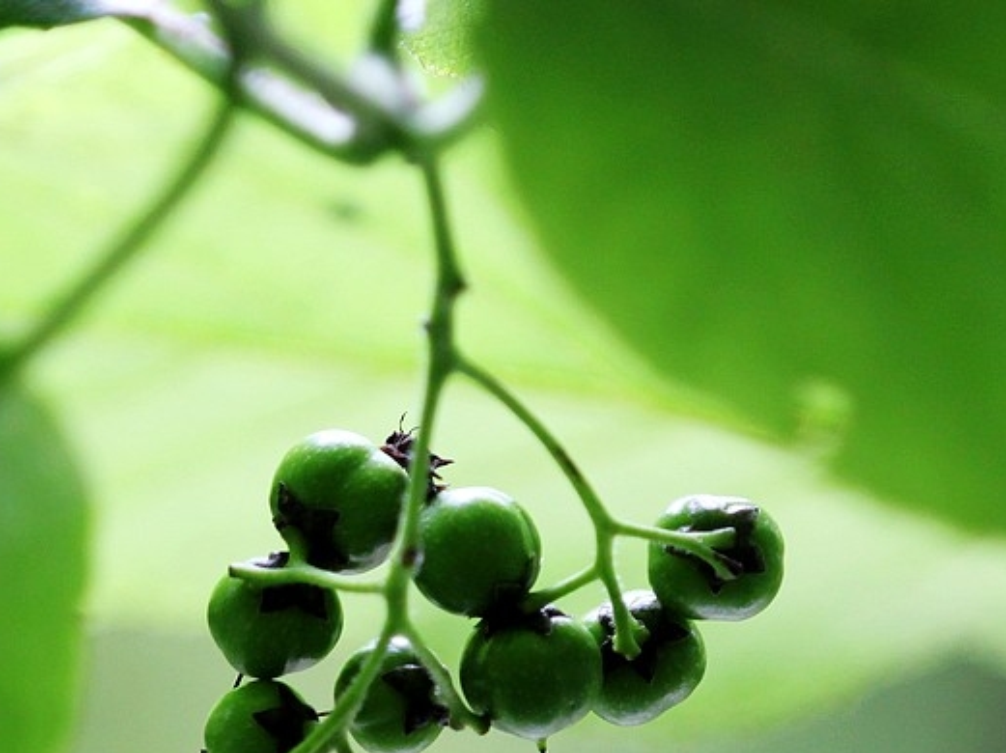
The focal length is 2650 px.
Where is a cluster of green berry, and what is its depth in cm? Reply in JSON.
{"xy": [477, 585], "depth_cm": 14.6}
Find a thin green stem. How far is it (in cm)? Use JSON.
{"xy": [406, 526], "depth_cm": 14.2}
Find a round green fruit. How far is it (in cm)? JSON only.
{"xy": [338, 501], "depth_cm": 14.7}
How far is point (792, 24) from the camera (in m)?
0.17
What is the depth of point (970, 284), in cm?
18.5
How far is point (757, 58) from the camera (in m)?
0.17
